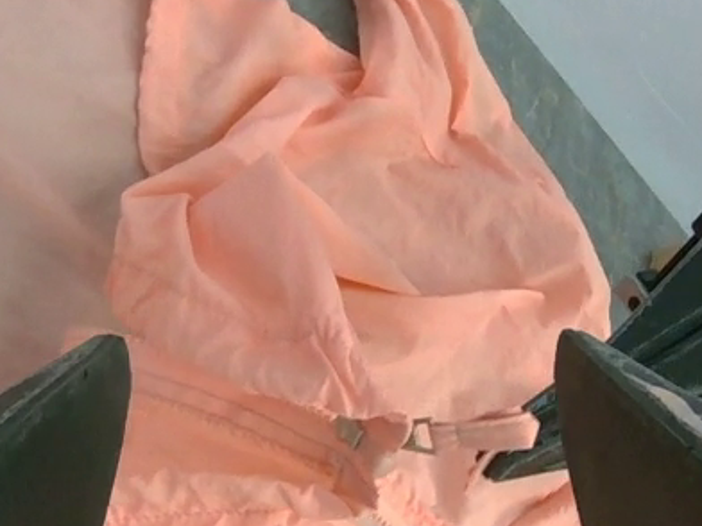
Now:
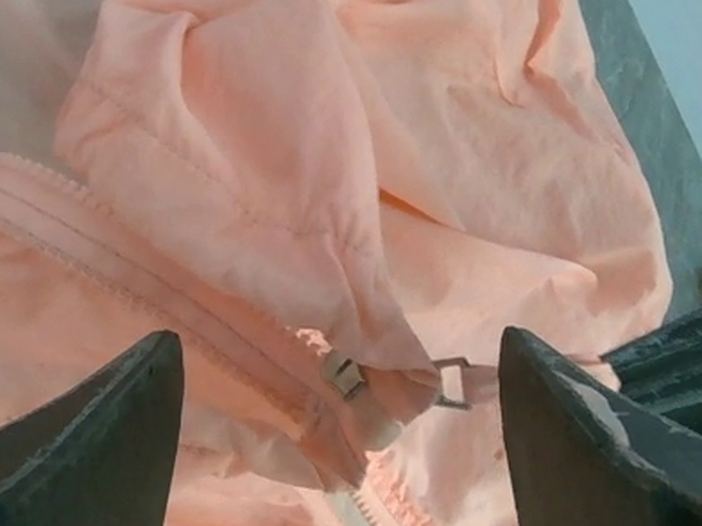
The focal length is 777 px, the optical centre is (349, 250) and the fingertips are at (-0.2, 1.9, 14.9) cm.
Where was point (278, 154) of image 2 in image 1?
[269, 287]
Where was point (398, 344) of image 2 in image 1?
[370, 410]
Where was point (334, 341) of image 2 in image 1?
[334, 411]
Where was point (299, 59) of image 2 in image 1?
[270, 216]
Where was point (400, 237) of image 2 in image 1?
[370, 304]
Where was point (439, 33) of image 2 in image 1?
[371, 128]
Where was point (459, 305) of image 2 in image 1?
[430, 346]
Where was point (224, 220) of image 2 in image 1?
[243, 343]
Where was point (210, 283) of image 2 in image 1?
[243, 389]
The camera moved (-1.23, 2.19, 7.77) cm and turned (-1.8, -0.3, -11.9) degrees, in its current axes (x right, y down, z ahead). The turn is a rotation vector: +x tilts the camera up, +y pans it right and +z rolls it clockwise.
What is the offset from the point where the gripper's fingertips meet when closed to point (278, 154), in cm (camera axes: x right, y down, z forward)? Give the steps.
Same point in image 1: (269, 287)
Lens distortion: small
With the camera's turn undone = (269, 287) rotated by (1.8, 0.3, 11.9) degrees = (270, 246)
Disparity in y = 246 − 154 = 92 px
Pixels from centre = 246 − 250 = -4 px
Depth = (focal length × move down − pixels from centre × move ahead) / disparity = (777 × 2.19 − (-4) × 7.77) / 92 = (1701.63 − (-31.08)) / 92 = 1732.71 / 92 = 18.8 cm
Right of the camera = (x − centre x) × depth / focal length = (278 − 349) × 18.8 / 777 = -1.7 cm
Down from the camera = (y − centre y) × depth / focal length = (154 − 250) × 18.8 / 777 = -2.3 cm
Offset = (right, down, depth) − fingertips = (-1.7, -2.3, 18.8) − (-0.2, 1.9, 14.9) = (-1.5, -4.2, 3.9) cm
Between the fingers? no
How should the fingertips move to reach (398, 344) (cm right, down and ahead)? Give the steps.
Same point in image 1: (370, 410)
Lens distortion: small
With the camera's turn undone = (370, 410) rotated by (1.8, 0.3, 11.9) degrees = (343, 386)
Disparity in x = 343 − 398 = -55 px
Pixels from centre = 343 − 349 = -6 px
Depth = (focal length × move right − pixels from centre × move ahead) / disparity = (777 × (-1.23) − (-6) × 7.77) / (-55) = (-955.71 − (-46.62)) / (-55) = -909.09 / (-55) = 16.5 cm
Right of the camera = (x − centre x) × depth / focal length = (398 − 349) × 16.5 / 777 = 1.0 cm
Down from the camera = (y − centre y) × depth / focal length = (344 − 250) × 16.5 / 777 = 2.0 cm
Offset = (right, down, depth) − fingertips = (1.0, 2.0, 16.5) − (-0.2, 1.9, 14.9) = (1.2, 0.1, 1.6) cm
Between the fingers? maybe
